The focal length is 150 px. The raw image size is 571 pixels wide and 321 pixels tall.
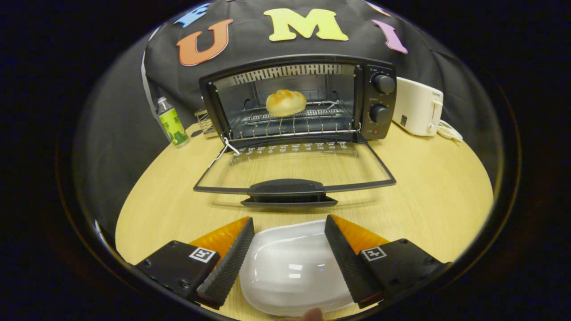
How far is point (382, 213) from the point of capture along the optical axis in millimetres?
145

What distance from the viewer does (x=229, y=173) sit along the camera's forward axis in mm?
245

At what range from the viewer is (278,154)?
0.884ft

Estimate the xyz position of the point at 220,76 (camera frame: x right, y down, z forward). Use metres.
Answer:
(-0.110, -0.163, 0.170)

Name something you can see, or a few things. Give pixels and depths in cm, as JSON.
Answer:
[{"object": "empty white dish", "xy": [290, 267], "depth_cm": 11.4}]

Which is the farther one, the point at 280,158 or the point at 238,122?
the point at 238,122

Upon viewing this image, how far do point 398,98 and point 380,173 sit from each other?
256mm

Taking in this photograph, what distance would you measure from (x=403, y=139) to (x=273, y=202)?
319 mm

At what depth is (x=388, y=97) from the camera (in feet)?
0.57

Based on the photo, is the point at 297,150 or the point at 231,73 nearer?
the point at 231,73

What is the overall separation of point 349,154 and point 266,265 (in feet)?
0.75

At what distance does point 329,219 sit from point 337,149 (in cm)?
16.4

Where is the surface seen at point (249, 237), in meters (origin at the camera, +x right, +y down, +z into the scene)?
(-0.038, 0.078, 0.120)

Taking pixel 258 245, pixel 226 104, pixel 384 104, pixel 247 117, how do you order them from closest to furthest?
1. pixel 258 245
2. pixel 384 104
3. pixel 226 104
4. pixel 247 117

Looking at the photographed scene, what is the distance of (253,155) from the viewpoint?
277 mm

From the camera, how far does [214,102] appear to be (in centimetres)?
20.6

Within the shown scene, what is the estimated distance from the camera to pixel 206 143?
371mm

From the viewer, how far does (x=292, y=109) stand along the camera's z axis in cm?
22.8
